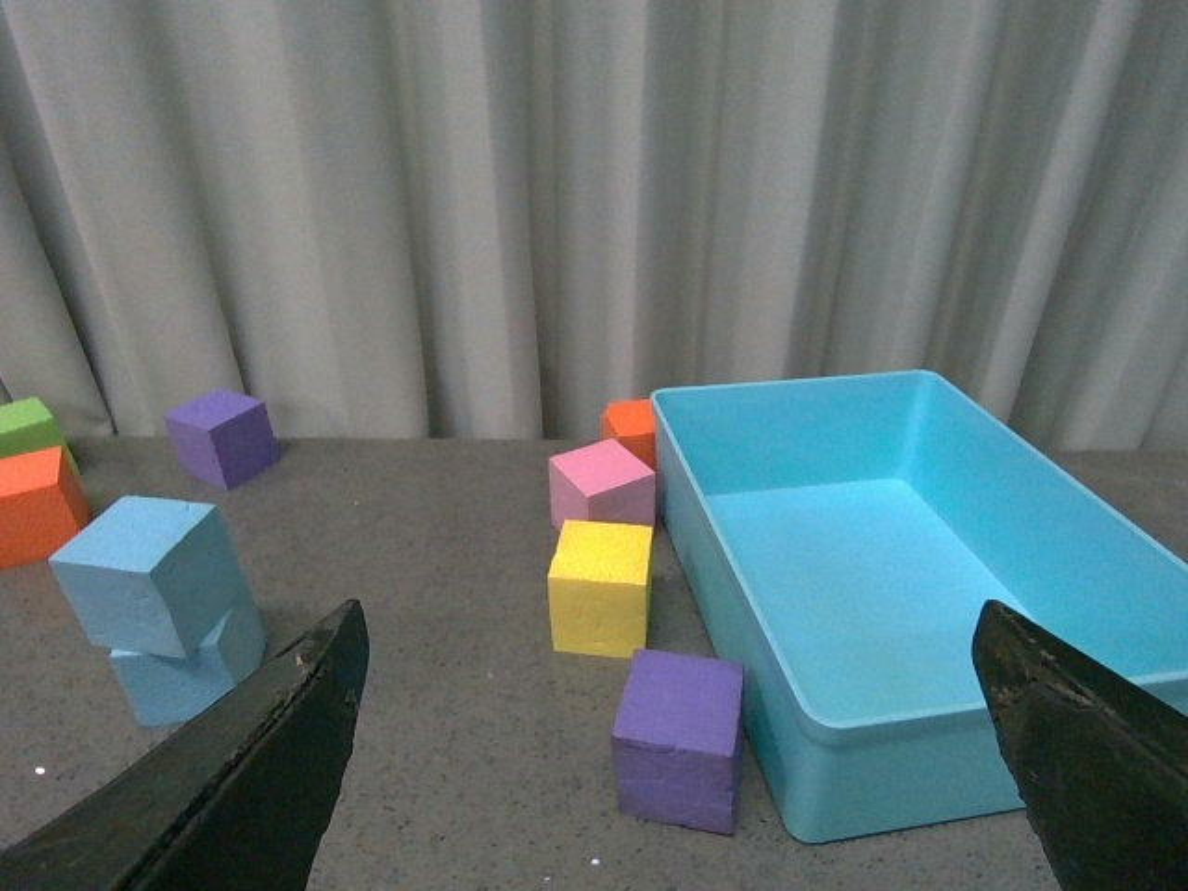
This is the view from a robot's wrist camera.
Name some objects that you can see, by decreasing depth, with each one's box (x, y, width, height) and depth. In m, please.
1. purple cube: [165, 390, 115, 100]; 0.626 m
2. green cube: [0, 397, 78, 74]; 0.617 m
3. orange cube: [601, 399, 56, 71]; 0.613 m
4. gray curtain: [0, 0, 1188, 447]; 0.606 m
5. blue plastic bin: [653, 371, 535, 472]; 0.566 m
6. orange cube: [0, 446, 91, 122]; 0.548 m
7. pink cube: [549, 440, 106, 89]; 0.534 m
8. yellow cube: [548, 520, 105, 137]; 0.439 m
9. light blue cube: [110, 605, 155, 121]; 0.412 m
10. light blue cube: [50, 496, 204, 163]; 0.365 m
11. purple cube: [611, 650, 133, 185]; 0.340 m

